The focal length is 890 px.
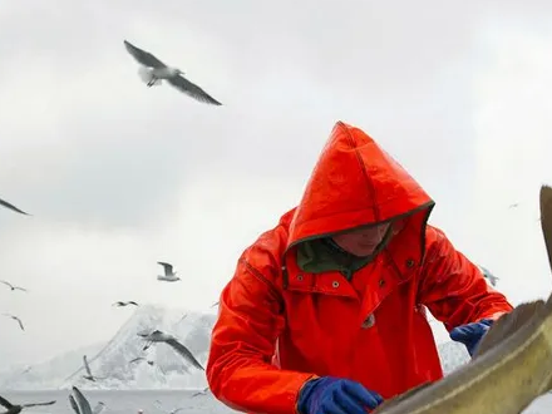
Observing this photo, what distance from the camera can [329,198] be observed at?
3439mm

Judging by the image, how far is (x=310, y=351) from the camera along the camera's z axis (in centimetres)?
372

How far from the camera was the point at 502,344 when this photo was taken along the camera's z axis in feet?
5.76

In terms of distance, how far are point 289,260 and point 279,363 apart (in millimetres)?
487

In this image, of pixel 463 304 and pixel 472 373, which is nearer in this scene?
pixel 472 373

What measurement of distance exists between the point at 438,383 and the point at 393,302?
2.10 m

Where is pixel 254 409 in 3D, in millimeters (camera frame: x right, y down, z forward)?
(-77, 717, 3148)

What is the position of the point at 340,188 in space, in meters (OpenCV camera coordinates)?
(0.25, -0.07, 3.44)

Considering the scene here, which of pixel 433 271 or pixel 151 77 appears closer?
pixel 433 271

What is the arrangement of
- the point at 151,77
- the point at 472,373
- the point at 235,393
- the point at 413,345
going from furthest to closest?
the point at 151,77, the point at 413,345, the point at 235,393, the point at 472,373

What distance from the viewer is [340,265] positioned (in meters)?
3.66

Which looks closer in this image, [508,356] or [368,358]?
[508,356]

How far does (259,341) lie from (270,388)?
1.67 feet

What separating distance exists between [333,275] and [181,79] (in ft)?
23.0

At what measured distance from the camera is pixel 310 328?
368 cm

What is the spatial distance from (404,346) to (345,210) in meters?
0.75

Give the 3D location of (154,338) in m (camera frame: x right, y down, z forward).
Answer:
(-1.67, 1.82, 12.41)

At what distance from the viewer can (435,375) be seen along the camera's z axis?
13.0 ft

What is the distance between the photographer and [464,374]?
167 centimetres

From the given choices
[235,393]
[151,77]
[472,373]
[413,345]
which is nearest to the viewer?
[472,373]

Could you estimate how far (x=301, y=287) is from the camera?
363 centimetres

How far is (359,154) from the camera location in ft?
11.5

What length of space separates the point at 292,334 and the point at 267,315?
176mm
